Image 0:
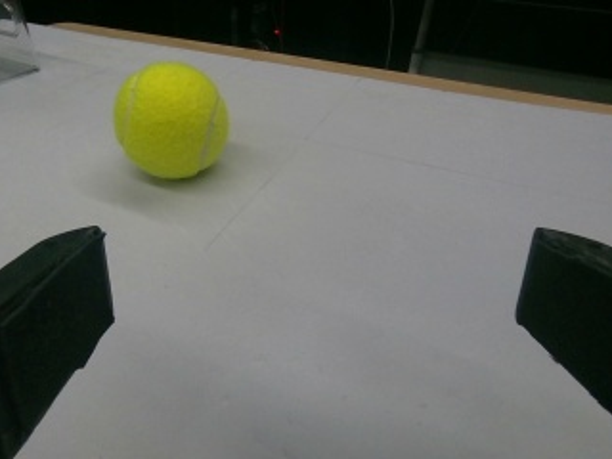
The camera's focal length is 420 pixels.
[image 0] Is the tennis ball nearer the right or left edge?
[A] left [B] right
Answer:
[A]
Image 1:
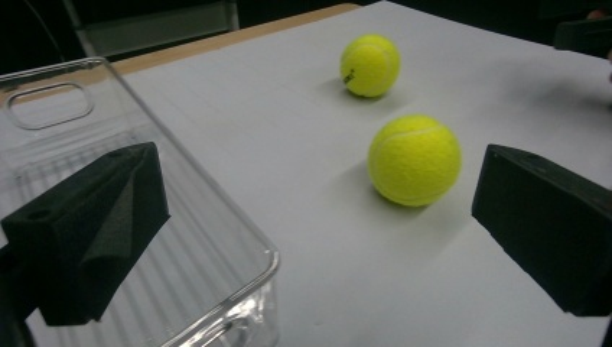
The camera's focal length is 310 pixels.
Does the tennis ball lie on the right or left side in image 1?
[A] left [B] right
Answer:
[B]
